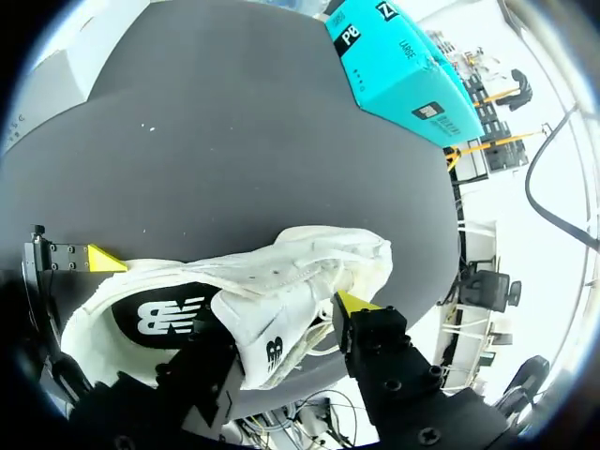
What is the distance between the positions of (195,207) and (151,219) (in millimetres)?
45

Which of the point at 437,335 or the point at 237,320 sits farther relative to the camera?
the point at 437,335

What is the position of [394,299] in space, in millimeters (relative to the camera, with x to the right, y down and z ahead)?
(151, 128, 282)

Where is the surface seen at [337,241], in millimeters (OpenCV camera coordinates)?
(29, 16, 154)

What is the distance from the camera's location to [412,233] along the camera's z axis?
1.046 feet

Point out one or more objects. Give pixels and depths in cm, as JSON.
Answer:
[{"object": "tongue", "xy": [258, 323], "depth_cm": 8.1}]

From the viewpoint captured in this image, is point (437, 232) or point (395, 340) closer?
point (395, 340)

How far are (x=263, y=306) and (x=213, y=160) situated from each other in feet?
0.48

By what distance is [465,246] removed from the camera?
219.0cm

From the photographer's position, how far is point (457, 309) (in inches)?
86.85

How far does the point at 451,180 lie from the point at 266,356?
3.19m

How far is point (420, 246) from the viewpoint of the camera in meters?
0.33

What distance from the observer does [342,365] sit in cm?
22.4

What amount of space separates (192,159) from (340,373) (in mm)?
329

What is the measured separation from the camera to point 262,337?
0.08 m

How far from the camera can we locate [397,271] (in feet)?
0.95

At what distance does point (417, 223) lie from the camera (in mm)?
330

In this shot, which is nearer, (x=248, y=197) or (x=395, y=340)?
(x=395, y=340)
